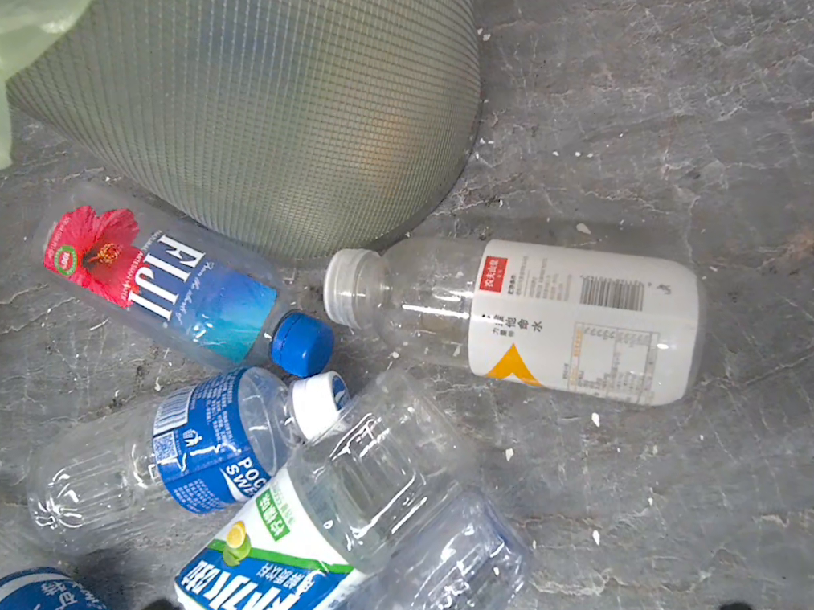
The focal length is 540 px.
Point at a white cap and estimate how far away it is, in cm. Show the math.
Location: (342, 274)
Endpoints: (334, 320), (358, 248)
Size in the image = √((358 - 334)² + (320 - 248)²) = 76 px
Physical size ≈ 3.9 cm
Distance from the camera = focal length · physical size / size in the image = 540 · 3.9 / 76 = 27.7 cm
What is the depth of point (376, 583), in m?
0.260
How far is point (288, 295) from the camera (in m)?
0.323
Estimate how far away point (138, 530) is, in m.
0.322
